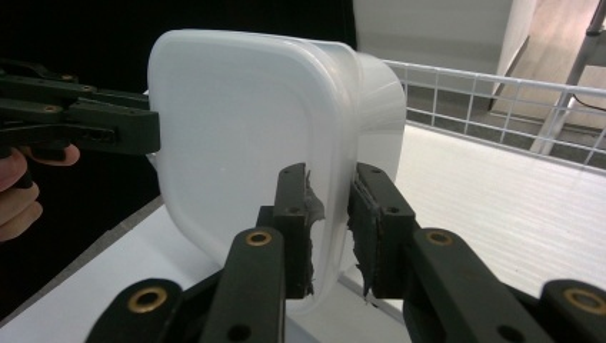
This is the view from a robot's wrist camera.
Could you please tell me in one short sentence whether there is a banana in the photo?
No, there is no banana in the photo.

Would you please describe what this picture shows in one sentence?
A white plastic container with rounded corners is held upright between dark gripper jaws above a white surface, with another dark gripper and part of a hand at the left and a white wire grid in the background.

Camera distance of the spot at column 335, row 89 (cm)?
9.4 centimeters

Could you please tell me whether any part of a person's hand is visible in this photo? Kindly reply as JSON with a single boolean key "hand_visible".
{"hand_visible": true}

What distance separates the container at column 236, row 129 from the camera (cm)?
14.8 centimeters

In this picture, how far from the camera is the spot at column 396, row 42 (cm)?
169.8 centimeters

In the actual world, the container at column 236, row 129 is how far from the spot at column 232, row 107 (cm)?
1.1 centimeters

